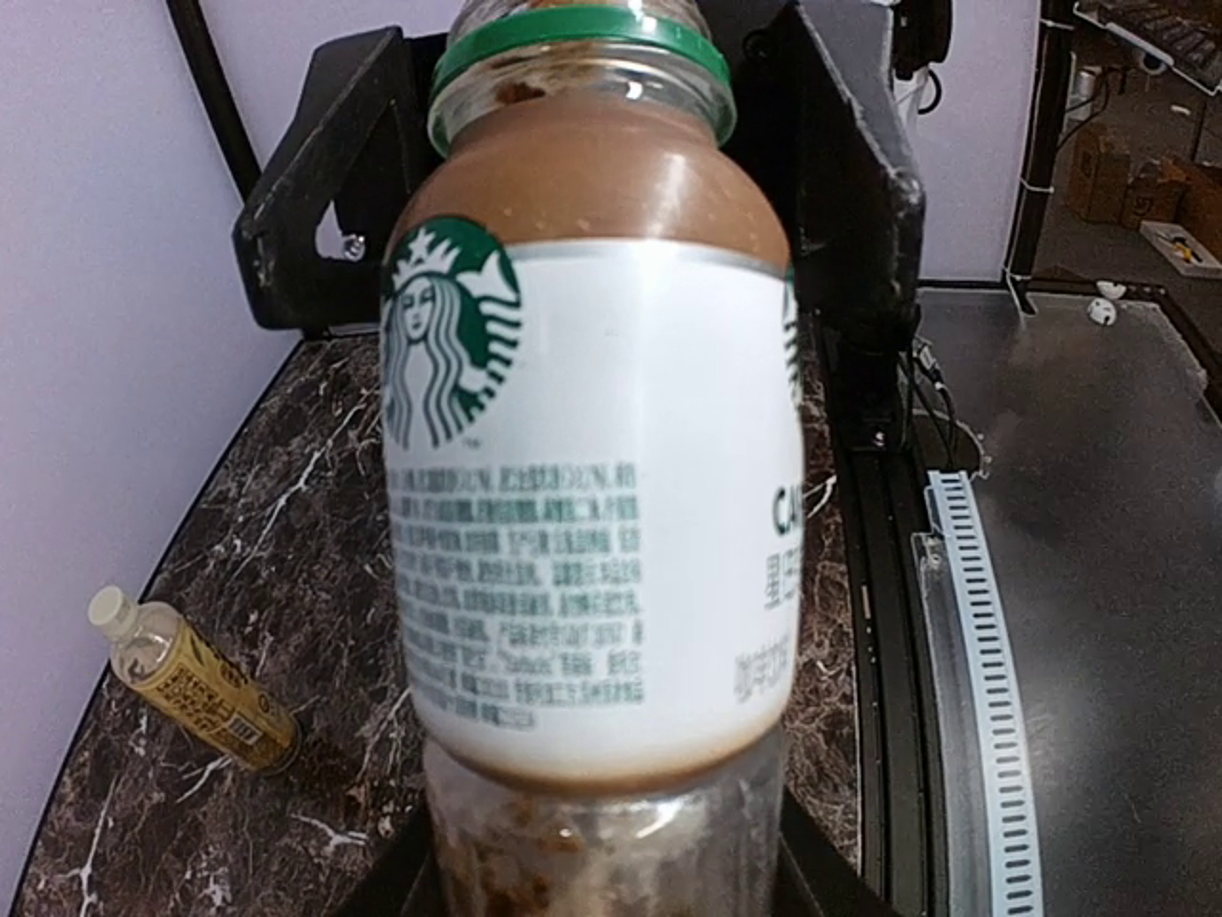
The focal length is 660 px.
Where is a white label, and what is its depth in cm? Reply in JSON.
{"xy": [596, 430], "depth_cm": 5.2}
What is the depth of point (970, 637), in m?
0.43
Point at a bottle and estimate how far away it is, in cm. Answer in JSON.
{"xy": [163, 660], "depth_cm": 33.2}
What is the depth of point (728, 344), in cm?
5.6
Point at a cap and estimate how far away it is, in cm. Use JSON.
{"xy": [111, 610], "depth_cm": 31.1}
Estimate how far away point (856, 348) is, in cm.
58.7
